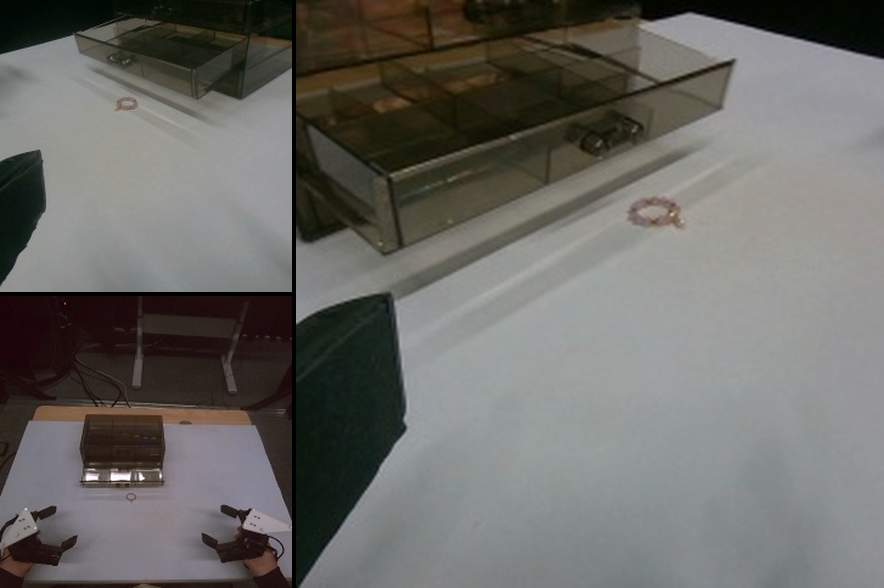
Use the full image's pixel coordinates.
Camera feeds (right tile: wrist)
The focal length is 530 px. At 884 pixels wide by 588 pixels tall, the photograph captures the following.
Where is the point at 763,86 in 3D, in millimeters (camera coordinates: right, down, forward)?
(149, -178, 450)

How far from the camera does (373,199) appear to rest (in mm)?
184

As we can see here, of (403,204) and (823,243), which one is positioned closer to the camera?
(403,204)

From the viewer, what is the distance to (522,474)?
6.53 inches

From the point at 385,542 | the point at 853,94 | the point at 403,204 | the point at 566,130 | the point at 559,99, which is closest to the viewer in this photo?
the point at 385,542

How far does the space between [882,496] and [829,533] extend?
25 millimetres

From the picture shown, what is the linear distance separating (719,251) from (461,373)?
13.8 centimetres

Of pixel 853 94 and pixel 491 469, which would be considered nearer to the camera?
pixel 491 469

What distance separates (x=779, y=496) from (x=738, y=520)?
1.7 cm

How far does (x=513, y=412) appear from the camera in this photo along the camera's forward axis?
0.602ft

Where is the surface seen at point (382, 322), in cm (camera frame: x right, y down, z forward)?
(-3.1, 0.4, 8.2)

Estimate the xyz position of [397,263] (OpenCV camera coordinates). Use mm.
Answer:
(-86, -14, 242)

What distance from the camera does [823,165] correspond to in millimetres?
340

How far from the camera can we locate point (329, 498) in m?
0.070

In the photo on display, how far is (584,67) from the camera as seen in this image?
1.046 feet

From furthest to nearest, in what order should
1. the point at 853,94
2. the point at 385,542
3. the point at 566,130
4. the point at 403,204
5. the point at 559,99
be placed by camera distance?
the point at 853,94 > the point at 559,99 > the point at 566,130 > the point at 403,204 > the point at 385,542

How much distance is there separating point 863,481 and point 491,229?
194 millimetres

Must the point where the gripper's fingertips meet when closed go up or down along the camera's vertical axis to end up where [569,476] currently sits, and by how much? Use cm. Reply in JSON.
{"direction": "down", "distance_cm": 4.9}

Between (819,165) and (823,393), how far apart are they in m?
0.199

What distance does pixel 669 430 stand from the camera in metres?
0.180

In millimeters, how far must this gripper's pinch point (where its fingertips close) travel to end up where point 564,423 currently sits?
81

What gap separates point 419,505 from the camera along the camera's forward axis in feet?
0.516

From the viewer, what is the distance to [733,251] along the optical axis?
26.2cm

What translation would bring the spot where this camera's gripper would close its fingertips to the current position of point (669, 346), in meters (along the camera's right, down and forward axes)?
(0.017, 0.013, 0.097)

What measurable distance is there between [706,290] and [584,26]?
180 mm

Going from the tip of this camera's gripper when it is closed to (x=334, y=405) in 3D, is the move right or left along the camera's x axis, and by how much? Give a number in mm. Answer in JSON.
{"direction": "left", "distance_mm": 48}

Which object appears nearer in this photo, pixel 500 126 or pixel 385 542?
pixel 385 542
